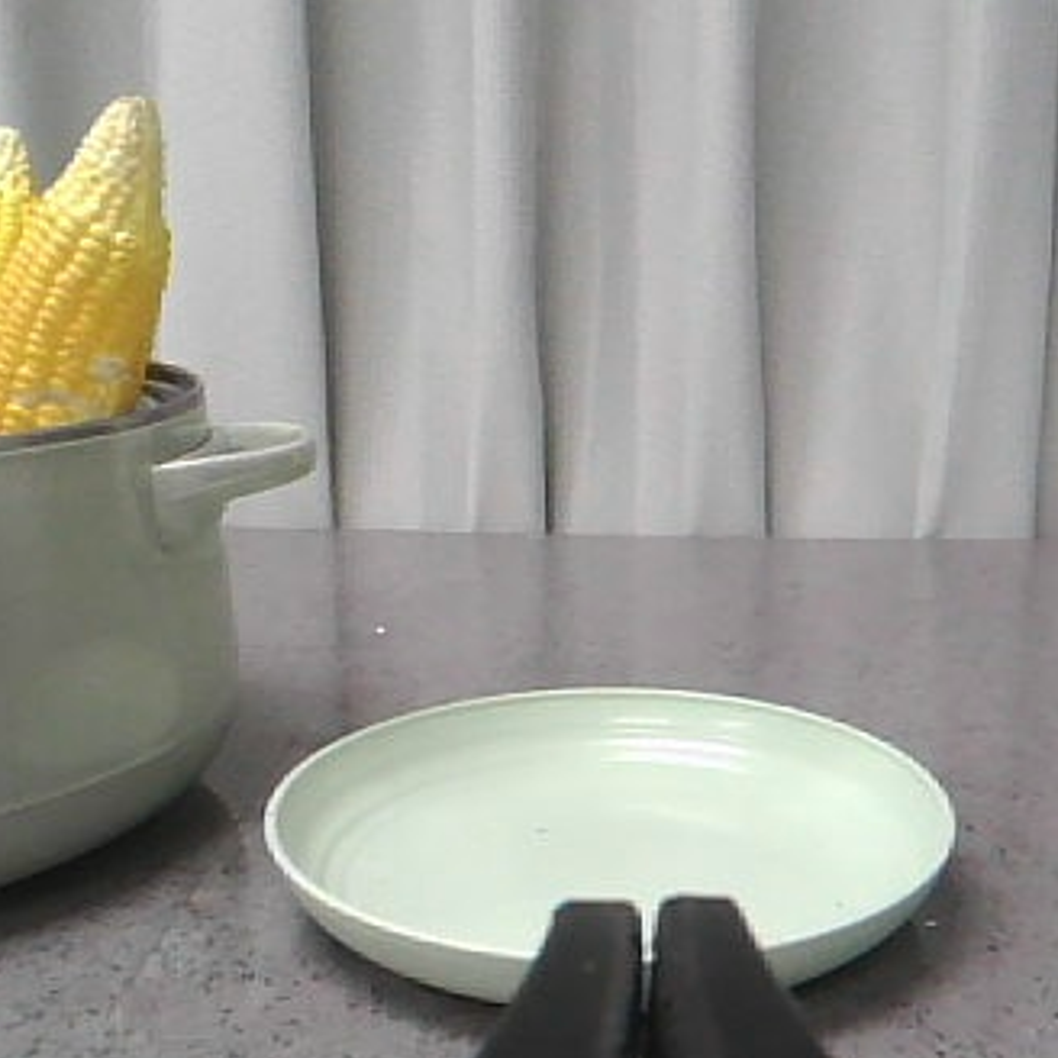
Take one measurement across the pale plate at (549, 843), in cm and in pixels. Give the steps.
True span ≈ 18.9 cm
Edge pixels: (277, 858), (953, 821)
Span in pixels = √((953 − 277)² + (858 − 821)²) = 677 px
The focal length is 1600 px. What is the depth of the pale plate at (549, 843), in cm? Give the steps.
Depth = focal length × true span / span in pixels = 1600 × 18.9 / 677 = 44.7 cm
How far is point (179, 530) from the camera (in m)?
0.47
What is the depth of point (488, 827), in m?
0.49
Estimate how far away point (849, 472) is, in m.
0.93
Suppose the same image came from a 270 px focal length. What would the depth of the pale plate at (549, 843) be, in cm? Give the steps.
Depth = focal length × true span / span in pixels = 270 × 18.9 / 677 = 7.5 cm
